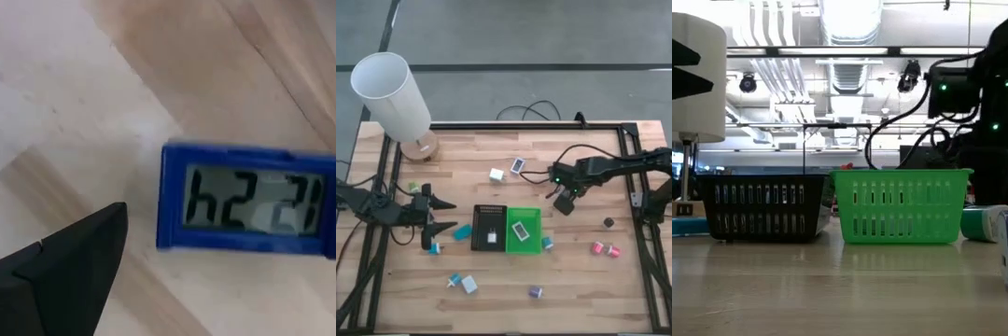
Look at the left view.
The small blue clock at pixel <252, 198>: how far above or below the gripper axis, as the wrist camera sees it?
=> 12 millimeters up
